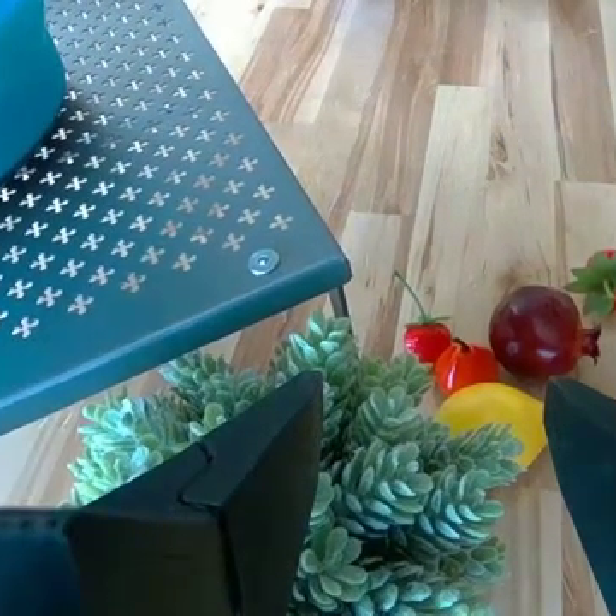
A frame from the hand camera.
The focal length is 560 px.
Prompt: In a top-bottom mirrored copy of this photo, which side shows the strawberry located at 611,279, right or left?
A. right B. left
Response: A. right

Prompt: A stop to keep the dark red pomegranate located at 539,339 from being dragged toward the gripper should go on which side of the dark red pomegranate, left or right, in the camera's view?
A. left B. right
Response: A. left

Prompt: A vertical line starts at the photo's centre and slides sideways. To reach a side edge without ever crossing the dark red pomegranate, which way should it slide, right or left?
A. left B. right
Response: A. left

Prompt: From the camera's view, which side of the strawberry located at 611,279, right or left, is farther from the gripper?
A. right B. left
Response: A. right

